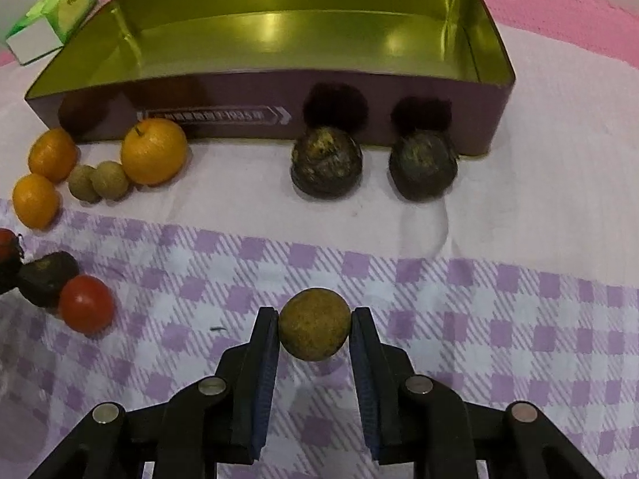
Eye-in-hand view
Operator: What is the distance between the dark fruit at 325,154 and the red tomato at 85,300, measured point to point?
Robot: 5.6in
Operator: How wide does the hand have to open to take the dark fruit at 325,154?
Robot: 1.4in
